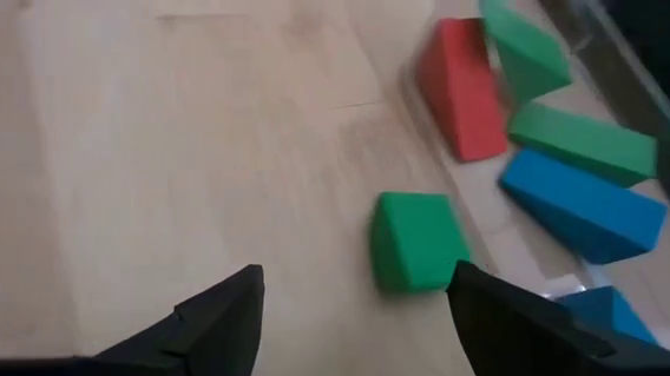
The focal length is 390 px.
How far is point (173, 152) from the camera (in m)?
0.140
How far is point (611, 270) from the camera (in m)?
0.188
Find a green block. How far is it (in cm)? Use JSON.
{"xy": [415, 241], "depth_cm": 13.5}
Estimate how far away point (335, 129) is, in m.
0.168
